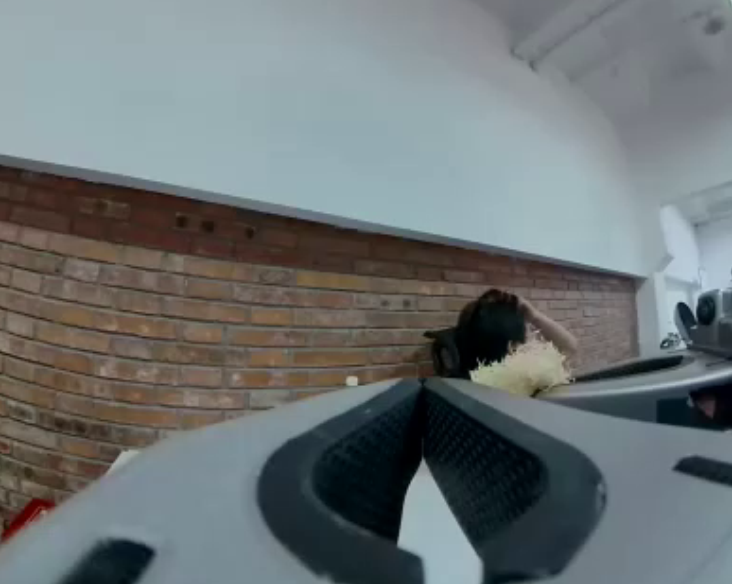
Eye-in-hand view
**What's the range from the camera to the spot at pixel column 515, row 284? In mm, please. A rough figure will do. Leave out the unit.**
1250

**What's the range from the camera to the scrubber @ column 522, row 365? In mm, please. A rough figure will do. Leave out the unit.**
133

**What's the range from the camera to the spot at pixel column 243, row 214? In mm, please. A rough figure will do. Leave out the unit.**
825

**What's the range from the camera to the spot at pixel column 456, row 206? In mm, please. A rough figure will do. Leave out the unit.**
958

